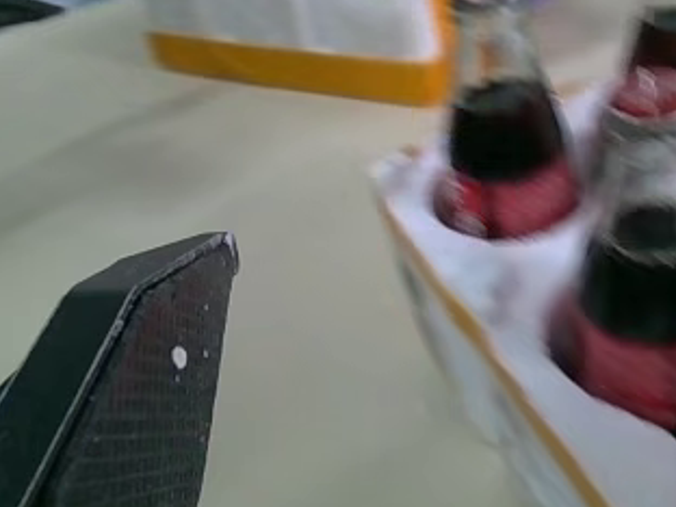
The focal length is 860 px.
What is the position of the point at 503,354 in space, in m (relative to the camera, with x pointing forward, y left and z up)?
(0.263, -0.051, -0.031)

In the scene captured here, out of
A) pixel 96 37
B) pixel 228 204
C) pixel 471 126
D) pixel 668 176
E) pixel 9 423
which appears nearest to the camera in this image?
pixel 9 423

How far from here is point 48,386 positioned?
0.07 meters

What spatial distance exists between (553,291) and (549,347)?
2.5 centimetres

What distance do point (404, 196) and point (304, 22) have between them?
256mm

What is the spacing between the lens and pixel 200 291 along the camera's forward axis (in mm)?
92

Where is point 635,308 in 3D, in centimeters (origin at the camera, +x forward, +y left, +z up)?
(23.3, -8.3, -1.5)

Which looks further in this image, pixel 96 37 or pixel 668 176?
pixel 96 37

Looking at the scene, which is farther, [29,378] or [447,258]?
[447,258]

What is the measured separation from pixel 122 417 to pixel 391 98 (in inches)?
19.91

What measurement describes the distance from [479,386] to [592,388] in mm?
61

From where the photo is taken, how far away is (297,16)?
55.6 centimetres

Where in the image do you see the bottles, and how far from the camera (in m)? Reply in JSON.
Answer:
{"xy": [651, 278], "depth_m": 0.227}

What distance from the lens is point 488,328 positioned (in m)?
0.27

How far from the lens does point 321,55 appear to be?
1.864 ft

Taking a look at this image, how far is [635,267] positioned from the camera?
228 millimetres

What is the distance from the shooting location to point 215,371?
0.312ft

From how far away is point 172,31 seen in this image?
2.043 feet
